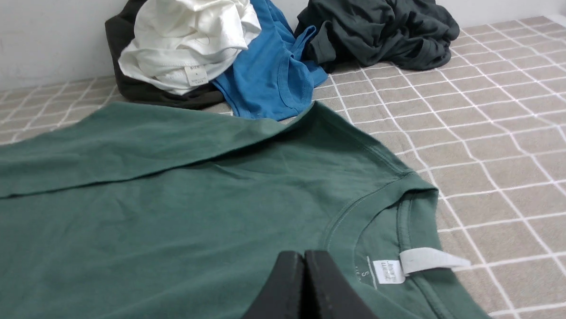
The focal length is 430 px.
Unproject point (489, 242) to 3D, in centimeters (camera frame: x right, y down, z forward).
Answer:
(15.0, 6.1, 31.3)

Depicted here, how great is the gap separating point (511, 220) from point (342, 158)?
15.9 cm

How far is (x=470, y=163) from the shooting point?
1.306ft

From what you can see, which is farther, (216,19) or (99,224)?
(216,19)

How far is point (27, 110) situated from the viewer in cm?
65.8

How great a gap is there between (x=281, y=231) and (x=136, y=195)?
0.160 metres

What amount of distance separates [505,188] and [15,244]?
42.3 centimetres

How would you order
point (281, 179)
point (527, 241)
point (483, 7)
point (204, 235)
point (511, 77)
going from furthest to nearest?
point (483, 7) → point (511, 77) → point (281, 179) → point (204, 235) → point (527, 241)

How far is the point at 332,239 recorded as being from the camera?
0.335 m

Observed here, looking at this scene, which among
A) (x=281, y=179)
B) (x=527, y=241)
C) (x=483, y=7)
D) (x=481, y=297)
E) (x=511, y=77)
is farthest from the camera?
(x=483, y=7)

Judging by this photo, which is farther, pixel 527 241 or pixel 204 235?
pixel 204 235

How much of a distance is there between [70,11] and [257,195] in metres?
0.509

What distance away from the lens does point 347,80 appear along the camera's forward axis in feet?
1.967

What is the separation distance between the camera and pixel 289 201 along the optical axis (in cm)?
38.3

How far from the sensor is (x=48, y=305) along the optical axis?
315 millimetres

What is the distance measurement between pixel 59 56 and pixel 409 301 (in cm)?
69.9

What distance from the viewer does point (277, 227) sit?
355mm

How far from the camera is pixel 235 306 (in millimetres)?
292

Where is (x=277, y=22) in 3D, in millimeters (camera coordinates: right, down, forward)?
(-8, -207, 659)

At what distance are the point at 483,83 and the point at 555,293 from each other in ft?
1.080

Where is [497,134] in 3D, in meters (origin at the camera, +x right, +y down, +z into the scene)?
(0.216, -0.025, 0.434)

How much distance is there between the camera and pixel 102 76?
749 mm

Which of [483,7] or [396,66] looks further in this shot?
[483,7]
